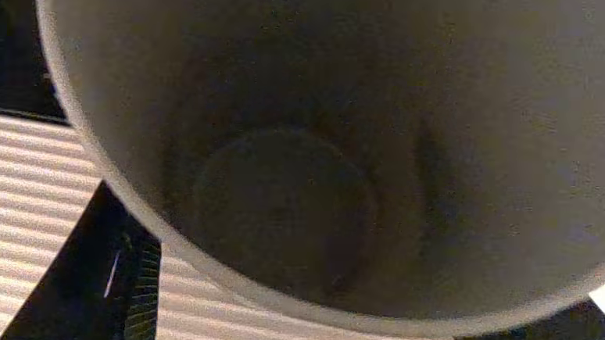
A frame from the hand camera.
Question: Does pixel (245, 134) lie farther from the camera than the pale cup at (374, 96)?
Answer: yes

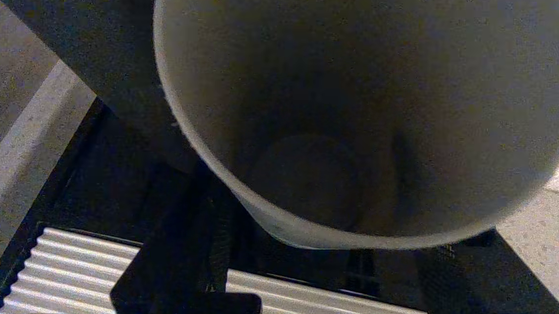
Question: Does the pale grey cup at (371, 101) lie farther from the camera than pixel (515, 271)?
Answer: yes

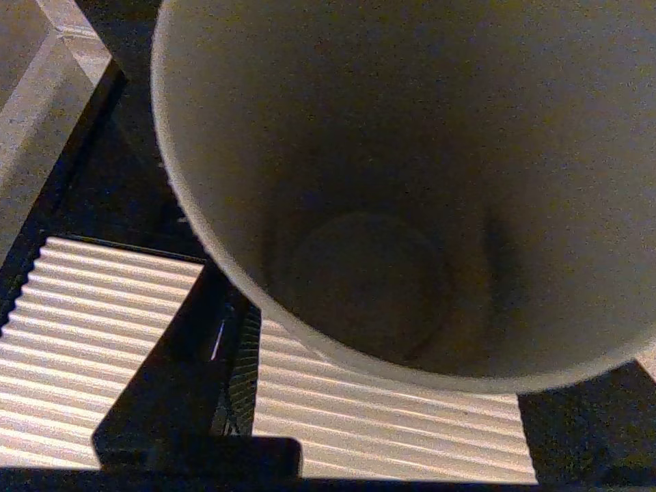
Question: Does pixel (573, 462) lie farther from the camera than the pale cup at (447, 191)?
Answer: no

